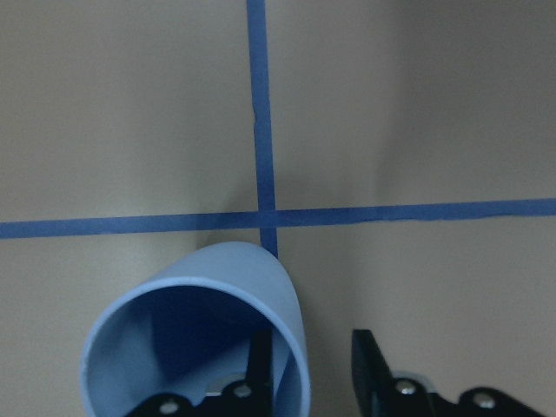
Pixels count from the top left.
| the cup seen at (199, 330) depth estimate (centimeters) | 22.0 |
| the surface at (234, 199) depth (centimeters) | 22.9 |
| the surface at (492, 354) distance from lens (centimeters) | 23.9 |
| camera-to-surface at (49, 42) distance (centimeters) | 21.8 |
